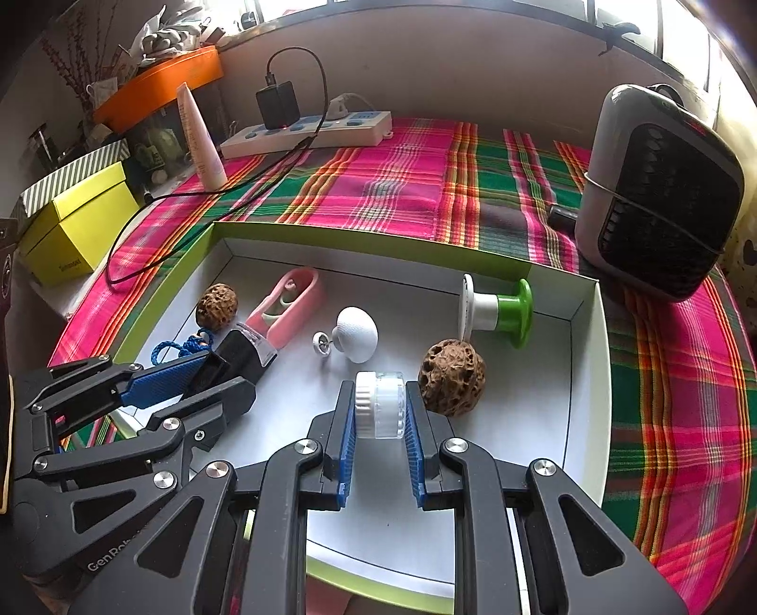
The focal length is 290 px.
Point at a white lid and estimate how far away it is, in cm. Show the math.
Pixel: (381, 404)
Edges: (354, 405), (406, 405)
Apparent size = 406 - 354 = 52 px
True size: about 1.9 cm
Distance = focal length * true size / apparent size = 290 * 1.9 / 52 = 10.6 cm
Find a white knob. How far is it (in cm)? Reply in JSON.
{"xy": [355, 333], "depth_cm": 12.6}
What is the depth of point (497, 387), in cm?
12.6
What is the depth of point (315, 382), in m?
0.138
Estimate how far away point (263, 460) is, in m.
0.117
